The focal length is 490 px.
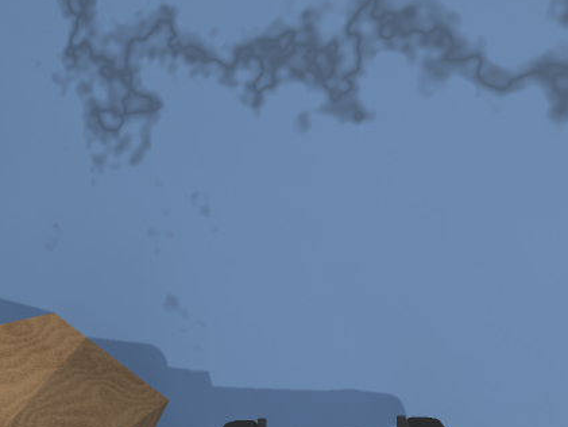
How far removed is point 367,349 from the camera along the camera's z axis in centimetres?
10.4

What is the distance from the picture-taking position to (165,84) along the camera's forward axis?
11.9 centimetres

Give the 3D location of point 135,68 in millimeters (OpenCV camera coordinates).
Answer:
(-37, -36, 121)

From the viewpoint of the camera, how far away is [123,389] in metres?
0.11

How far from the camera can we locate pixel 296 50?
0.11m

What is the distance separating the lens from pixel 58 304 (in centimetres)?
12.5

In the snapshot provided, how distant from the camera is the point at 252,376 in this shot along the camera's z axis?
0.363ft

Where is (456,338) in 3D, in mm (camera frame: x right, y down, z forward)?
(34, 25, 100)

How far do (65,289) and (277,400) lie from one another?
2.37 inches

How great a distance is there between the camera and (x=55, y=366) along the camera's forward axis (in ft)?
0.34

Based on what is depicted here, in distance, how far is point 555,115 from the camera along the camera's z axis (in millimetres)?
96

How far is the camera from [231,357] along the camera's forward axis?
0.368 feet

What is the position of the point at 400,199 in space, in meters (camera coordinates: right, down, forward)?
(0.024, -0.003, 0.103)
